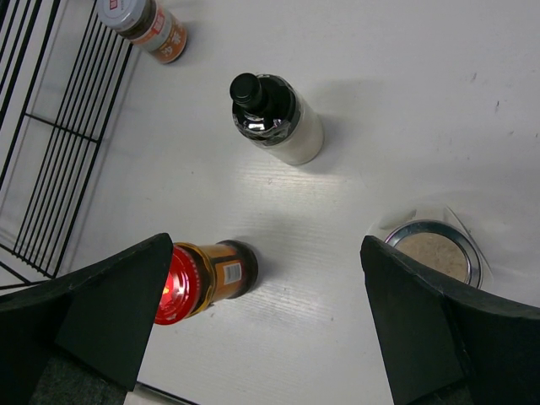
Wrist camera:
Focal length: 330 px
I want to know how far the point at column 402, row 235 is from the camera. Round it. 9 inches
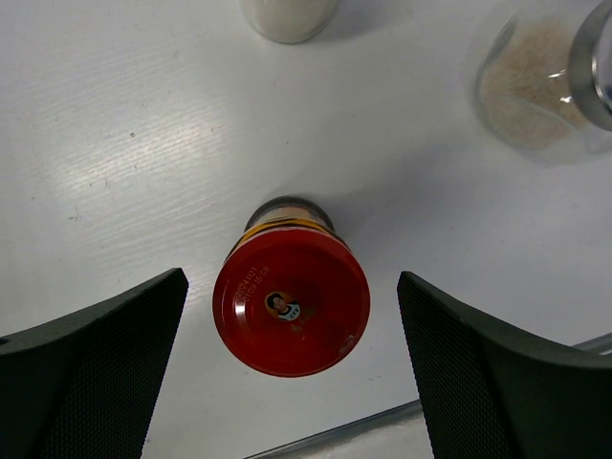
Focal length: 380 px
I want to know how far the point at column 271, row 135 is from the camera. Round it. 11 inches
